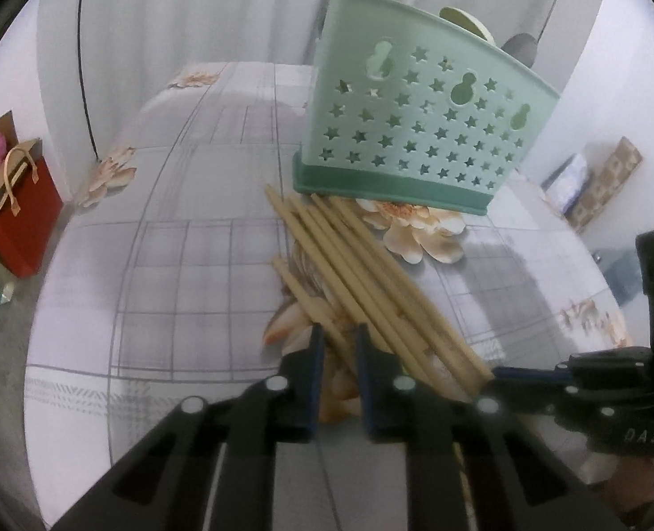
How far does the surface at <322, 313> lie from the point of view of this shot?

14.1 centimeters

Looking at this photo, what's the depth of the surface at <354, 433>?

10.7 centimeters

What's the depth of the surface at <155, 415> in this frame?

9.0 centimeters

